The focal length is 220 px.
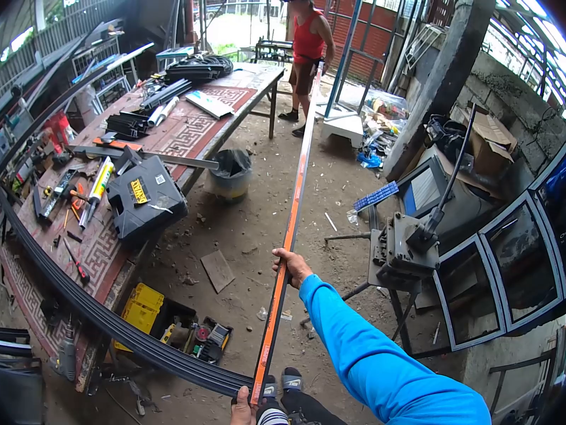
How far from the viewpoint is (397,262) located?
74.3 cm

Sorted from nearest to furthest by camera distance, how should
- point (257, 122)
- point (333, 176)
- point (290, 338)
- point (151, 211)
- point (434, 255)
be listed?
point (151, 211), point (434, 255), point (290, 338), point (333, 176), point (257, 122)

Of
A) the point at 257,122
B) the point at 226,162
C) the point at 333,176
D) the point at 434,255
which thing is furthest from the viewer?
the point at 257,122

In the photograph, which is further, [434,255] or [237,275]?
[237,275]

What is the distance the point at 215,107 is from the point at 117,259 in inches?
37.65

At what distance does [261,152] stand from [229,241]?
3.197ft

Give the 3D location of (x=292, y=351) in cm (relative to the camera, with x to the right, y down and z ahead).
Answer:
(6.4, 82.1, 110.5)

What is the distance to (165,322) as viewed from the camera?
3.449 ft

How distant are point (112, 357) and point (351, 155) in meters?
2.432

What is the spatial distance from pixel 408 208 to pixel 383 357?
1674mm

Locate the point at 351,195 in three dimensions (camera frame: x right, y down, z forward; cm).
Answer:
(59.4, -14.5, 183.3)

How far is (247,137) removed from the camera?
86.42 inches

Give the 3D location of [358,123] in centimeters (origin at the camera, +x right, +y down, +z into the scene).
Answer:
(85.8, -99.7, 221.8)

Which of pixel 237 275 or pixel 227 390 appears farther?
pixel 237 275

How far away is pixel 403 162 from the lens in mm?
1709

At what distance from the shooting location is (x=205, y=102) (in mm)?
1142

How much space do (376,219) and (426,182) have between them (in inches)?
20.18

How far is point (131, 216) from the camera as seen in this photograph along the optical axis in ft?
1.967

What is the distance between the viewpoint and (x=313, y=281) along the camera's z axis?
512 mm

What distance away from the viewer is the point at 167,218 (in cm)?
65.2

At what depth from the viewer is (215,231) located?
1558 millimetres

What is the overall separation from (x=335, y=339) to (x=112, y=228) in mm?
831
